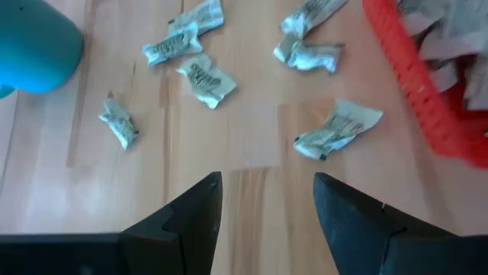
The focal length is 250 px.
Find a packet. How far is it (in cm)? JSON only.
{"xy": [335, 127], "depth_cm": 17.0}
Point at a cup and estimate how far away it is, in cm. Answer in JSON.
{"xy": [34, 42], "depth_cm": 23.7}
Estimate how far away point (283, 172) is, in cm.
18.1
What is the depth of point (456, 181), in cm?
14.9
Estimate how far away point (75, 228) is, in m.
0.225
